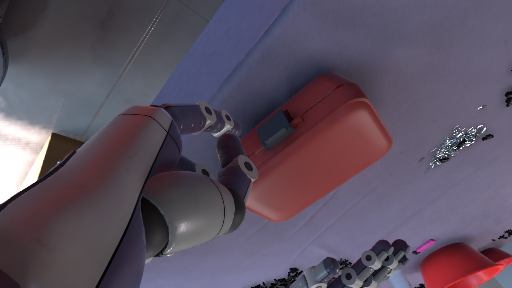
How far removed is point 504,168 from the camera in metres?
0.715

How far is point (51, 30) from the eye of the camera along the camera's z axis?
0.899 metres

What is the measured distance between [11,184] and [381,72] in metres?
1.492

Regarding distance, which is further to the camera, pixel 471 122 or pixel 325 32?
pixel 471 122

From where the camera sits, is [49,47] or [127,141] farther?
[49,47]

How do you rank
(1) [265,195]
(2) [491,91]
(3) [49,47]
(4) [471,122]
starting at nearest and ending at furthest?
(1) [265,195]
(2) [491,91]
(4) [471,122]
(3) [49,47]

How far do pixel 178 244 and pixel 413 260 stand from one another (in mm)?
1163

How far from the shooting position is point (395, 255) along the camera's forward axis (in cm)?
28.0

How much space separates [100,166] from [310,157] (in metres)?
0.281

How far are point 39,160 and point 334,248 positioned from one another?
1085mm

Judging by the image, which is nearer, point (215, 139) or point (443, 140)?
point (215, 139)

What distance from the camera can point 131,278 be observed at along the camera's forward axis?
0.254ft

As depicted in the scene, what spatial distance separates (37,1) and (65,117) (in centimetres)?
41.5

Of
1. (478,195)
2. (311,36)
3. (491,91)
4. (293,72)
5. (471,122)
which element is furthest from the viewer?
(478,195)

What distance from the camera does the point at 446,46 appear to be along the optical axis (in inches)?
15.31

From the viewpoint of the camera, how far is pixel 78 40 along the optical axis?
939 mm

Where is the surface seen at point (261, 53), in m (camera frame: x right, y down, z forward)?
(0.006, -0.099, 0.321)

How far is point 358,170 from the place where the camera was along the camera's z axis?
39.6 centimetres

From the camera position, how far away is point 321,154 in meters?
0.350

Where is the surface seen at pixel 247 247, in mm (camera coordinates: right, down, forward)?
(-18, 218, 619)

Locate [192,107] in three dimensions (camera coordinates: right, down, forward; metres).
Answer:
(-0.036, -0.021, 0.166)

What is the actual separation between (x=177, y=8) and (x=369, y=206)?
82.8 centimetres

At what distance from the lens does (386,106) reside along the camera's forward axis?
1.438 ft
